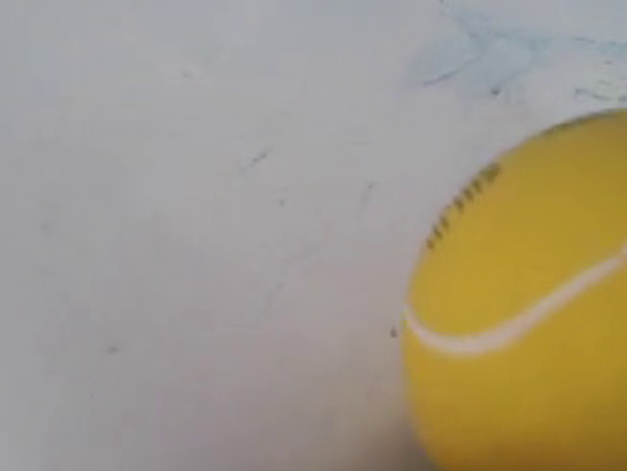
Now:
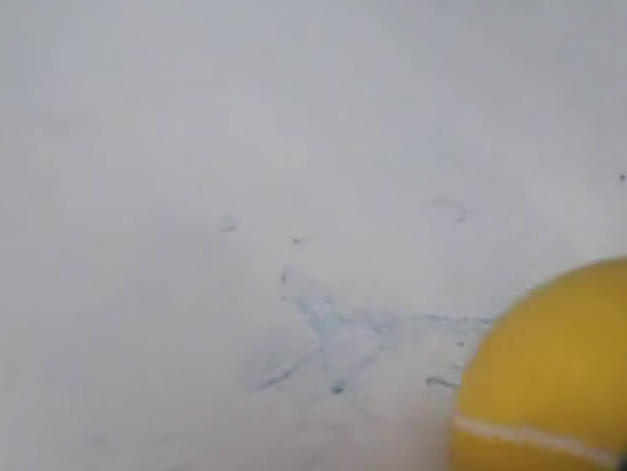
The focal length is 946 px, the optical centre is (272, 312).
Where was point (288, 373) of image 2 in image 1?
[450, 75]
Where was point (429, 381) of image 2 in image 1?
[578, 91]
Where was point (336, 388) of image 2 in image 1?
[494, 91]
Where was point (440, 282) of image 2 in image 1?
[587, 10]
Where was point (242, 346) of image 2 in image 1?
[407, 50]
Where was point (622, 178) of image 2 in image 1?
out of view
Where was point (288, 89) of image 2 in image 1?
out of view
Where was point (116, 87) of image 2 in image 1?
out of view
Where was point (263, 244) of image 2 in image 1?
out of view
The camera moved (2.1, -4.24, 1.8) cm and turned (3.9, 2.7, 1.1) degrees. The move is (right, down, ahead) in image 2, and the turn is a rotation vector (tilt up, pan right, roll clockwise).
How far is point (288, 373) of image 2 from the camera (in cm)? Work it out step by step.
In image 1: (450, 75)
Lens distortion: small
Without the rotation = (450, 75) rotated by (-3.9, -2.7, -1.1) degrees = (398, 141)
Disparity in y = 141 - 373 = -232 px
Pixels from centre = 141 - 312 = -171 px
Depth = (focal length * move down - pixels from centre * move ahead) / disparity = (946 * (-4.24) - (-171) * 1.8) / (-232) = (-4011.04 - (-307.8)) / (-232) = -3703.24 / (-232) = 16.0 cm
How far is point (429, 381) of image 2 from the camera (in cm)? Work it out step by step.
In image 1: (578, 91)
Lens distortion: small
Without the rotation = (578, 91) rotated by (-3.9, -2.7, -1.1) degrees = (522, 155)
Disparity in y = 155 - 381 = -226 px
Pixels from centre = 155 - 312 = -157 px
Depth = (focal length * move down - pixels from centre * move ahead) / disparity = (946 * (-4.24) - (-157) * 1.8) / (-226) = (-4011.04 - (-282.6)) / (-226) = -3728.44 / (-226) = 16.5 cm
